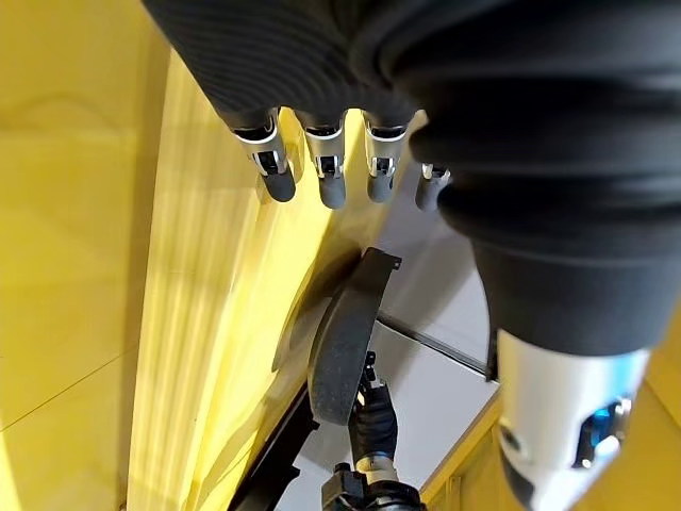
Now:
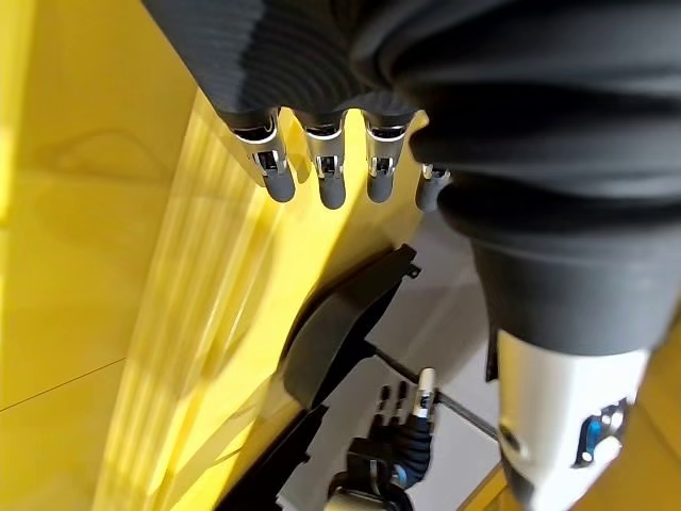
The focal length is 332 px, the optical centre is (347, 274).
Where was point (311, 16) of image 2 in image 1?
on the gripper
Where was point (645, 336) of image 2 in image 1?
on the gripper
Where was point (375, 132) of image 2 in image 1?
on the gripper
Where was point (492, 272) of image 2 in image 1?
on the gripper
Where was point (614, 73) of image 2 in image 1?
on the gripper
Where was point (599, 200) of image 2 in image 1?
on the gripper
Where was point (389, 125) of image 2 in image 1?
on the gripper
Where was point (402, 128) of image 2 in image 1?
on the gripper
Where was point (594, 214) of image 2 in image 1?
on the gripper
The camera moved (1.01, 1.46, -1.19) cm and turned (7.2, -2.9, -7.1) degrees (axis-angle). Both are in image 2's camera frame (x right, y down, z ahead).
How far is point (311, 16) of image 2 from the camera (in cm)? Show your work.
In image 1: it moves with the camera, so can't triangulate
Depth by eye ≈ 5.8 cm
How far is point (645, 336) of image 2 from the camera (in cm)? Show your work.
In image 1: it moves with the camera, so can't triangulate
Depth by eye ≈ 5.3 cm
